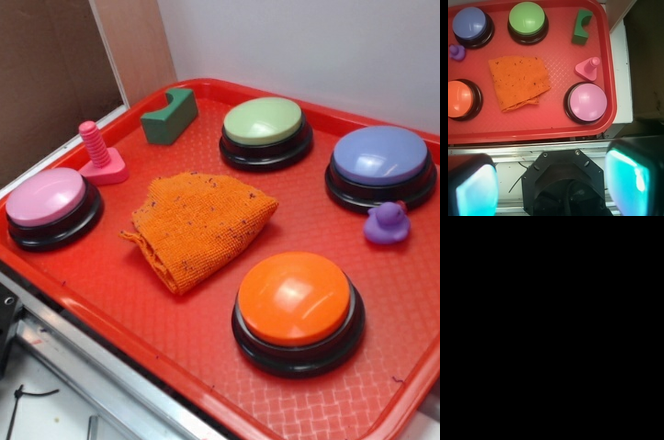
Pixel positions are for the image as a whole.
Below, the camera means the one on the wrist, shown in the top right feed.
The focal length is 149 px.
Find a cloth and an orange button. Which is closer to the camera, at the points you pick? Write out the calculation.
Cloth: pixel (519, 82), depth: about 29.4 cm
Orange button: pixel (457, 99), depth: about 25.9 cm
Compare the depths: 25.9 < 29.4
Closer to the camera: orange button
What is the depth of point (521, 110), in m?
0.297
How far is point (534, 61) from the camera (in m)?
0.300
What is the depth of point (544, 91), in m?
0.296
